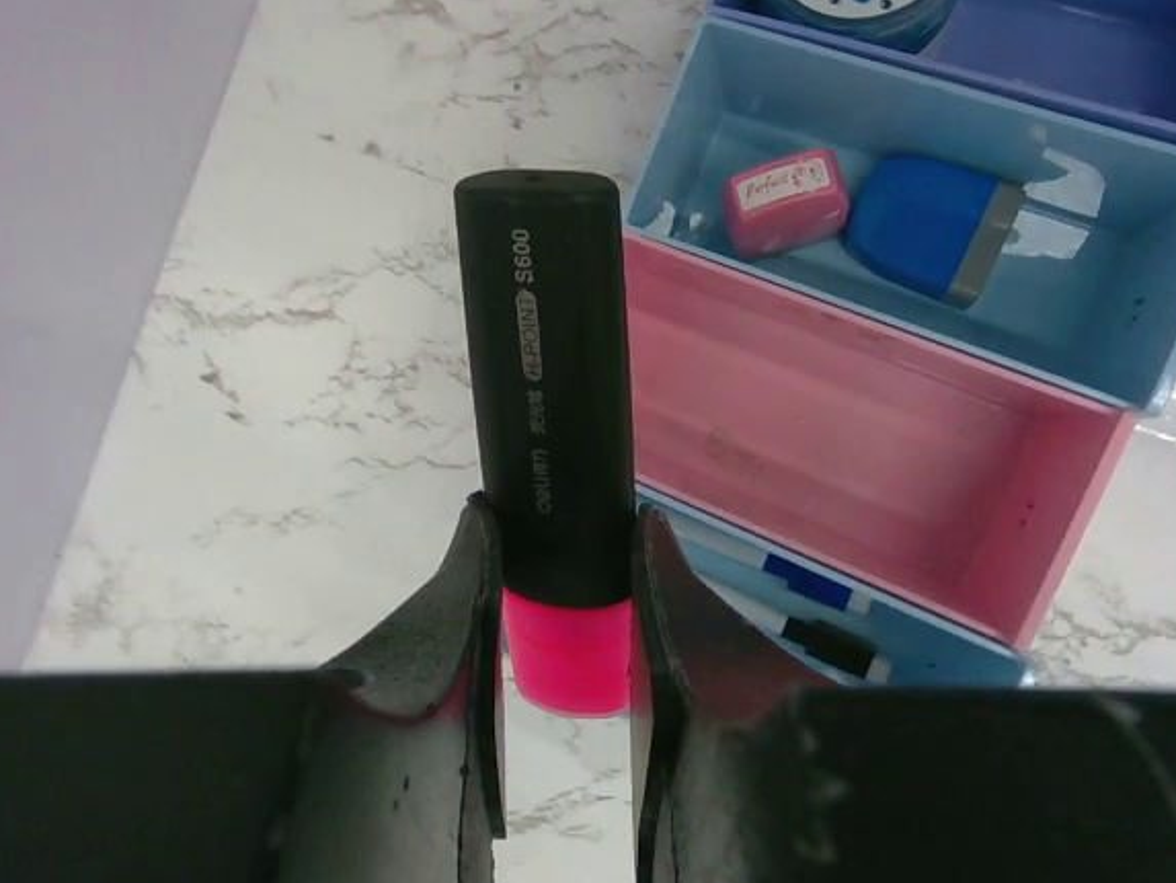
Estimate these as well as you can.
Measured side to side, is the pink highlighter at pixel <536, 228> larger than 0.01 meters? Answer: yes
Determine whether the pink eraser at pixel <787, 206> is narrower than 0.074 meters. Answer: yes
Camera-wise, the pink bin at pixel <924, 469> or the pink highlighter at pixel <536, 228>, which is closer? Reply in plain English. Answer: The pink highlighter is in front.
